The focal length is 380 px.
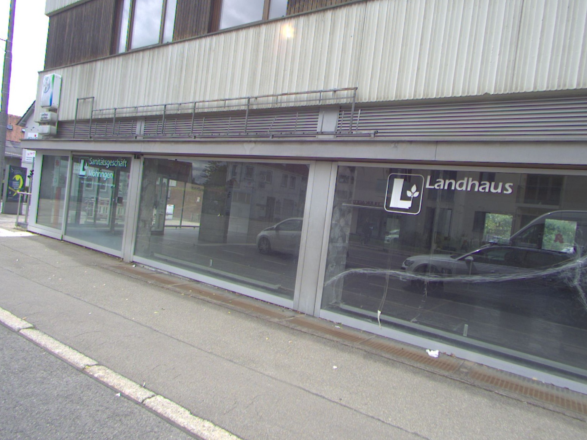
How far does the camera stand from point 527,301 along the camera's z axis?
8.64m

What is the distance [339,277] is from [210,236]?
8.81 meters

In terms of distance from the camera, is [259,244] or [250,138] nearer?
[250,138]

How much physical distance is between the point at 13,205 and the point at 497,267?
2498 centimetres

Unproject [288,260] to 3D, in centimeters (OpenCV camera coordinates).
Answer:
(-12, 115, 1114)

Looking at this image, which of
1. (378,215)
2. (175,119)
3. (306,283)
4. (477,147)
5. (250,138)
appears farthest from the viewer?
(378,215)

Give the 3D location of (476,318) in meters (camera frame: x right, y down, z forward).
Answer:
(3.12, 1.63, 6.17)

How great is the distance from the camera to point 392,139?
182 inches

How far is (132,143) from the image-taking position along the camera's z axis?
8147 millimetres

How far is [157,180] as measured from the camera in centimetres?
870

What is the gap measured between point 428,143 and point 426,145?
3 cm

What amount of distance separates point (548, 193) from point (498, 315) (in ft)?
27.9

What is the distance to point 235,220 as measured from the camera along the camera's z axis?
20258mm

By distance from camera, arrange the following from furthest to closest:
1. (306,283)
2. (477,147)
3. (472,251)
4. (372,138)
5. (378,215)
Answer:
1. (378,215)
2. (472,251)
3. (306,283)
4. (372,138)
5. (477,147)

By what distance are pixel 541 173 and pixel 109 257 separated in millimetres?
8688

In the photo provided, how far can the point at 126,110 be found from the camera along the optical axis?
870cm

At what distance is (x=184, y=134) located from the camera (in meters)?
7.63

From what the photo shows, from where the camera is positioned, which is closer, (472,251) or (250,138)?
(250,138)

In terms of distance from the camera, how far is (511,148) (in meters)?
3.86

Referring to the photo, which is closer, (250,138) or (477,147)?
(477,147)

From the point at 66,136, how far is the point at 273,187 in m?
5.93

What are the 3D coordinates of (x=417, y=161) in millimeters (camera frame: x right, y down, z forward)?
(1528, -699, 4551)

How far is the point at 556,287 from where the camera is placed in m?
12.4
